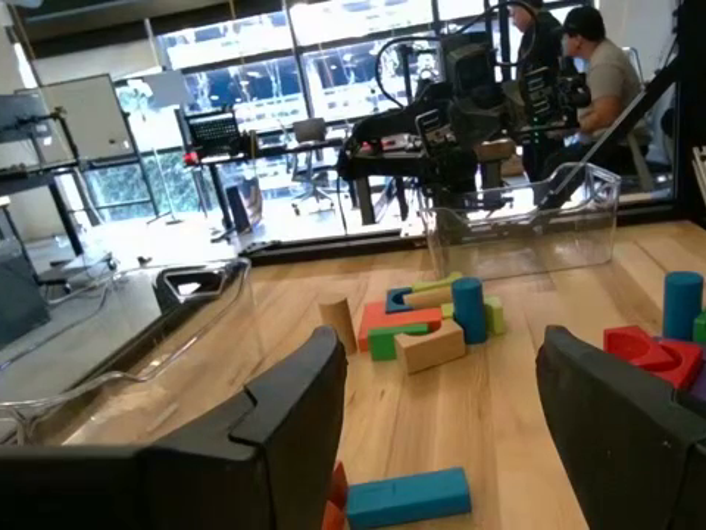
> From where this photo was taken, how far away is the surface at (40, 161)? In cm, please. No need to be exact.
343 cm
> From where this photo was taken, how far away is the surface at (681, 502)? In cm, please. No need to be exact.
6 cm
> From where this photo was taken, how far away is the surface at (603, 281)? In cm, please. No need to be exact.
46 cm
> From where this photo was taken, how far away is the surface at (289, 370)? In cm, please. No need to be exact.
8 cm
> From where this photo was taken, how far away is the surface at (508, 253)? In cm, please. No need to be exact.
55 cm
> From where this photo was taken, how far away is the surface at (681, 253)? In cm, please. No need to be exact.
47 cm
